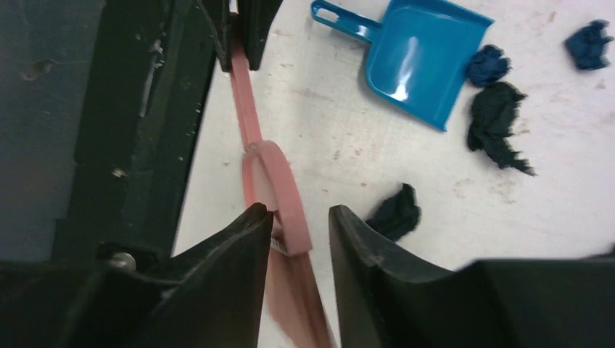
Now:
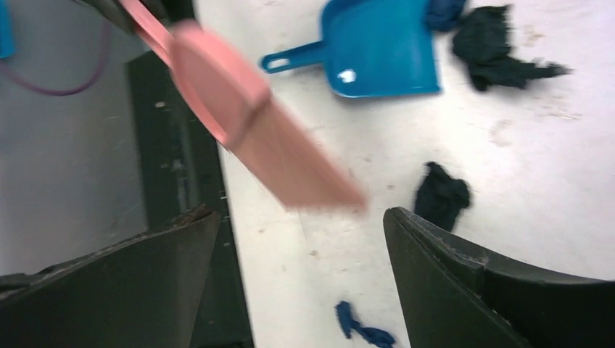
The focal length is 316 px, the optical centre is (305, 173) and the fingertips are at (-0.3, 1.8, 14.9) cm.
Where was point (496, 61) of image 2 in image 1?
[497, 136]
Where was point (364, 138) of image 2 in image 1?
[364, 132]
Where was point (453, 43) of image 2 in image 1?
[474, 99]
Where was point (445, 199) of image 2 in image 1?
[401, 216]
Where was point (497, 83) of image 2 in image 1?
[485, 151]
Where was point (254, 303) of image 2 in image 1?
[186, 224]
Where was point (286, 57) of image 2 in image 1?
[338, 14]
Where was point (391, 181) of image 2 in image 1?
[366, 181]
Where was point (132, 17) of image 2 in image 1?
out of view
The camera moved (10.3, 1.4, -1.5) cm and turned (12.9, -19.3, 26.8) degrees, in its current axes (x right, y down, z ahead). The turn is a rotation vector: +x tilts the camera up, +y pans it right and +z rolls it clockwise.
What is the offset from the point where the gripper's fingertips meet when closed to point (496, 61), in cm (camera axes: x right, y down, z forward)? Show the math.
Same point in image 1: (497, 136)
Lens distortion: small
Corrected for the turn = (497, 136) rotated by (-12.9, 19.3, -26.8) degrees = (635, 71)
Disparity in x = 635 - 496 = 139 px
Pixels from centre = 635 - 305 = 330 px
Depth = (focal length × move right - pixels from centre × move ahead) / disparity = (316 × 10.3 - 330 × (-1.5)) / 139 = (3254.8 - (-495)) / 139 = 3749.8 / 139 = 27.0 cm
Right of the camera ≈ 16.6 cm
Down from the camera ≈ -9.7 cm
Offset = (right, down, depth) - fingertips = (16.6, -9.7, 27.0) - (-0.3, 1.8, 14.9) = (16.9, -11.5, 12.1) cm
Between the fingers? no
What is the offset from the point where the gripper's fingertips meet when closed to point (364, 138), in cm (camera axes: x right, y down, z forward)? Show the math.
Same point in image 1: (364, 132)
Lens distortion: small
Corrected for the turn = (364, 132) rotated by (-12.9, 19.3, -26.8) degrees = (469, 150)
Disparity in x = 469 - 364 = 105 px
Pixels from centre = 469 - 305 = 164 px
Depth = (focal length × move right - pixels from centre × move ahead) / disparity = (316 × 10.3 - 164 × (-1.5)) / 105 = (3254.8 - (-246)) / 105 = 3500.8 / 105 = 33.3 cm
Right of the camera = (x - centre x) × depth / focal length = (364 - 305) × 33.3 / 316 = 6.2 cm
Down from the camera = (y - centre y) × depth / focal length = (138 - 173) × 33.3 / 316 = -3.7 cm
Offset = (right, down, depth) - fingertips = (6.2, -3.7, 33.3) - (-0.3, 1.8, 14.9) = (6.5, -5.5, 18.4) cm
Between the fingers? no
